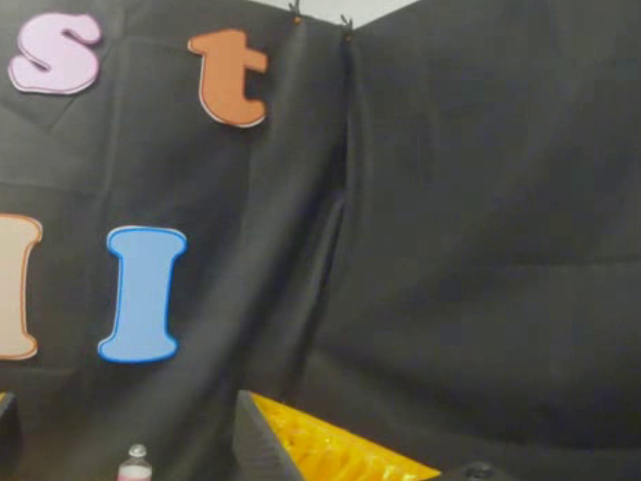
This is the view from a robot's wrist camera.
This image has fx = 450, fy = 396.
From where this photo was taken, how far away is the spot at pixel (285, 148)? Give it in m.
1.051
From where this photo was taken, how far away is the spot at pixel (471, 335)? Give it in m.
0.786
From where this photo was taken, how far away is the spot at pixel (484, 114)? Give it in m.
0.848
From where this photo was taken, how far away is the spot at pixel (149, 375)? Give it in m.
0.848
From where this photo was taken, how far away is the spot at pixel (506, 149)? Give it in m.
0.803
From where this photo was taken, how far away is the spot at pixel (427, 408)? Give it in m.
0.804
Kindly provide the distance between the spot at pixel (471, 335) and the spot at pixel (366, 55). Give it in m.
0.824
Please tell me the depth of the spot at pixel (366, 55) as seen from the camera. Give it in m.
1.124
